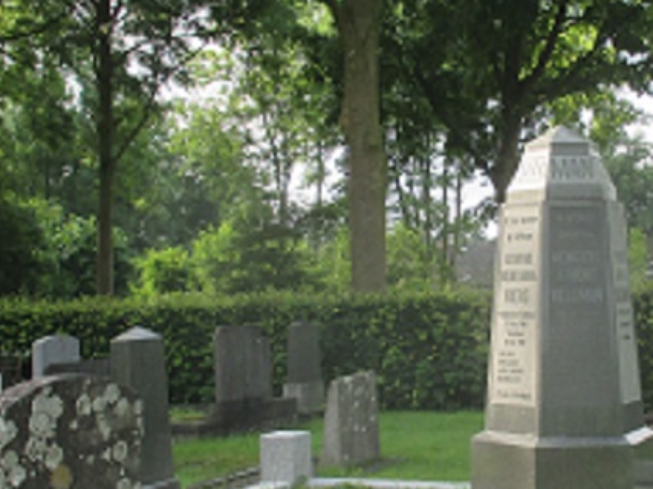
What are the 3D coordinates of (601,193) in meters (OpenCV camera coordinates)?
(1.76, -0.33, 7.13)

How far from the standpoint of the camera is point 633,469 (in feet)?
22.5

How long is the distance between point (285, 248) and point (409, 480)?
87.3 ft

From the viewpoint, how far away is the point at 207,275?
38.7 meters

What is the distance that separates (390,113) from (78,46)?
7627 mm

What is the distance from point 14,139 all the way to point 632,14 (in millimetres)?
20690

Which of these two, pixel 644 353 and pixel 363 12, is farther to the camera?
pixel 363 12

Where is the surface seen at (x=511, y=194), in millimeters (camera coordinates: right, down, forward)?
(1233, -333, 7496)

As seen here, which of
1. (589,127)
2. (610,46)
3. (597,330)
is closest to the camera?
(597,330)

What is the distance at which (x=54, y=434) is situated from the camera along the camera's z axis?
381 cm

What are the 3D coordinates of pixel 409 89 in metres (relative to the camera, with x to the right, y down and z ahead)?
(2.03, -3.77, 27.76)

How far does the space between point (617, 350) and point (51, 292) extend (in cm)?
2980

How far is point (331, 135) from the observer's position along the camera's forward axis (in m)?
33.3

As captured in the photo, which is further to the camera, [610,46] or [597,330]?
[610,46]

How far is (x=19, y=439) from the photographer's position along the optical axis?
12.2 ft

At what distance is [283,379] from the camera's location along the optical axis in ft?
66.9

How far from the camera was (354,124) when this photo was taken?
854 inches

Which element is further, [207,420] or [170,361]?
[170,361]

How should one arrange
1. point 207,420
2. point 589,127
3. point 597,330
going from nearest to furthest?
1. point 597,330
2. point 207,420
3. point 589,127

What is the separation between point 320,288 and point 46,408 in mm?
33749

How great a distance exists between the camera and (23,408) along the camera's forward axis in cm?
376

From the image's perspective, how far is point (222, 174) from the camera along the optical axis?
47465 mm

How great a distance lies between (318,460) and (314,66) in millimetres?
17547
